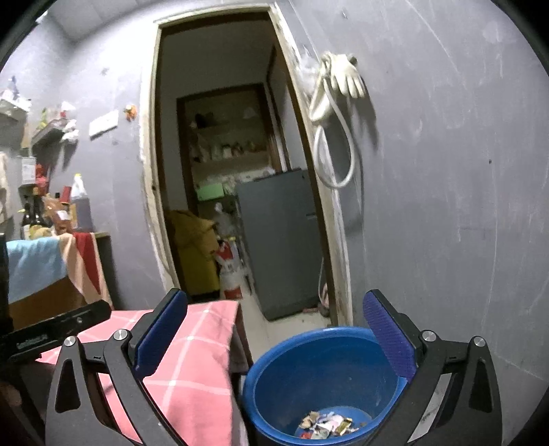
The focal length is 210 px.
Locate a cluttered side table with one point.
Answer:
(45, 260)

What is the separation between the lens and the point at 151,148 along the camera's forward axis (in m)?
0.73

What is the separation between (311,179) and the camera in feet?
3.08

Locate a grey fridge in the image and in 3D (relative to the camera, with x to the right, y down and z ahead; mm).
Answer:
(281, 240), at (50, 66, 1190)

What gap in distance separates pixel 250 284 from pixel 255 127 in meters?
1.54

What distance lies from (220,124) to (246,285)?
161.7 centimetres

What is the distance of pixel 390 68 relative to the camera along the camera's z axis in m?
0.41

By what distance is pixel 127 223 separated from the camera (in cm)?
71.2

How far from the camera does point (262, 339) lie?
1.07 m

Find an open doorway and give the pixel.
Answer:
(223, 172)

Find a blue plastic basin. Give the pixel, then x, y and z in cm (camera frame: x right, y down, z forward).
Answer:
[319,380], at (11.0, 35.4, 39.1)

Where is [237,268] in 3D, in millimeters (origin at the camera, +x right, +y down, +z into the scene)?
(-285, 324, 1701)

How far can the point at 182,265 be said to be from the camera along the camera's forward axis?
165.9 cm

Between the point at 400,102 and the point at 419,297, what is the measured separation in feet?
1.98

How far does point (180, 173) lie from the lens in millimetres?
1881

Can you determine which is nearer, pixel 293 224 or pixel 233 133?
pixel 293 224

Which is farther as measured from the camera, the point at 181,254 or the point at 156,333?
the point at 181,254

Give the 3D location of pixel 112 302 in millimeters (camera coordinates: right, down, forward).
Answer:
(-717, 329, 706)

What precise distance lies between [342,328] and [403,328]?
0.36m

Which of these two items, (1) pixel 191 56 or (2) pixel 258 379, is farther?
(1) pixel 191 56

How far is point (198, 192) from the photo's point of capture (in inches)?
72.43
